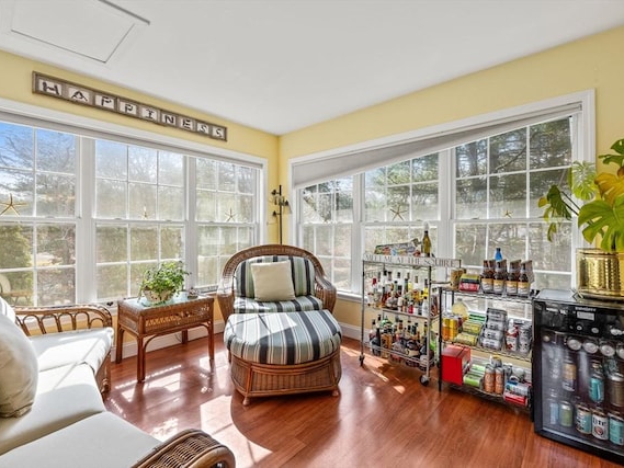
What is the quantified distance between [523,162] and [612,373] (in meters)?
1.53

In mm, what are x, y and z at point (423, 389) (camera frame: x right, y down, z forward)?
(841, 1172, 2329)

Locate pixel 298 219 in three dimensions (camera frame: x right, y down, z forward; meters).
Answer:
(-0.17, -0.18, 4.00)

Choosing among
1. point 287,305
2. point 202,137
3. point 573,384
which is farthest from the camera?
point 202,137

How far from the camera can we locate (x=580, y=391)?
1.78m

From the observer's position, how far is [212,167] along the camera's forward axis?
3.57 m

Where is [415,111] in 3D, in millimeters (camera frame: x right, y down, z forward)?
(953, -1138, 2866)

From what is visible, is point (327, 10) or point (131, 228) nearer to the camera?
point (327, 10)

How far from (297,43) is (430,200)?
176cm

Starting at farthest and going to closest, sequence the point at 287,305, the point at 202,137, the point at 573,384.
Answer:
the point at 202,137
the point at 287,305
the point at 573,384

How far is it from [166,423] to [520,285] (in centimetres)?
242

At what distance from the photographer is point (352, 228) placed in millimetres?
3476

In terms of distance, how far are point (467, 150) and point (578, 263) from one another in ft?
4.26

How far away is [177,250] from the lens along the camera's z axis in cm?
333

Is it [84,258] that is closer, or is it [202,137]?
[84,258]

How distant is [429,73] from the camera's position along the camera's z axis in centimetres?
253

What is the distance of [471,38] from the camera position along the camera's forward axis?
207cm

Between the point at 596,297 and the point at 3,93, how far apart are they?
4072 mm

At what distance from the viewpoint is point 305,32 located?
78.9 inches

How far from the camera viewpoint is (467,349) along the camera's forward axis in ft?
8.08

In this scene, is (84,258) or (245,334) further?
(84,258)

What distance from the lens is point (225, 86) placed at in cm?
273

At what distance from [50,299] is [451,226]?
3488mm
